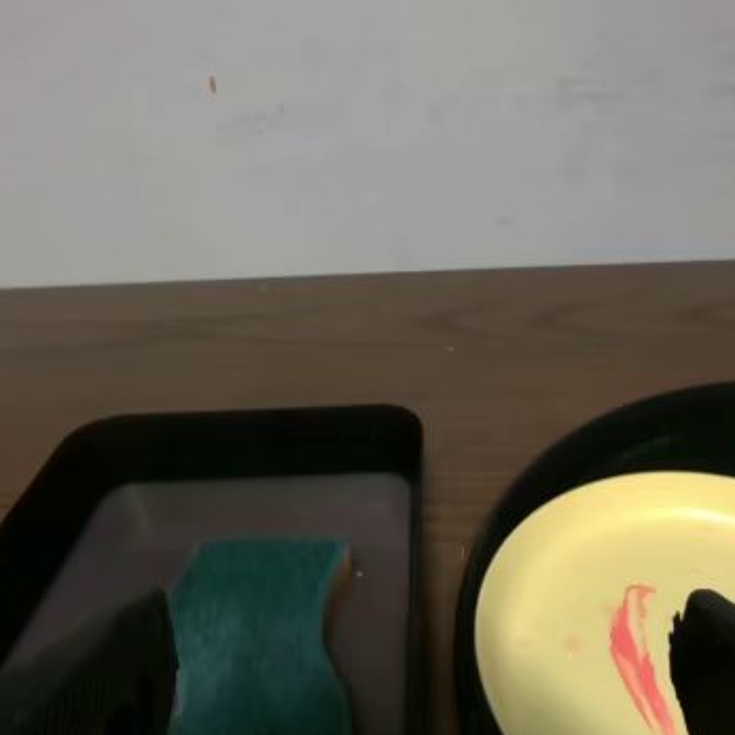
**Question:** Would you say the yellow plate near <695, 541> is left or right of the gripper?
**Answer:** Right, I think.

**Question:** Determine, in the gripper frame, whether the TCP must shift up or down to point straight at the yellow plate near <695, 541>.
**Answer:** Go down.

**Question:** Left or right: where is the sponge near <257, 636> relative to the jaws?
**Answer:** Should be left.

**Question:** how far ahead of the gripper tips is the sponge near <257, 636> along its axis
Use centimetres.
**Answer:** About 11.8 cm.

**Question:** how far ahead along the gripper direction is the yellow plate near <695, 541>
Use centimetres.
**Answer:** 18.0 cm ahead.

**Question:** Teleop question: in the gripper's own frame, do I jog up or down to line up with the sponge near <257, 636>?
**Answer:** Shift down.

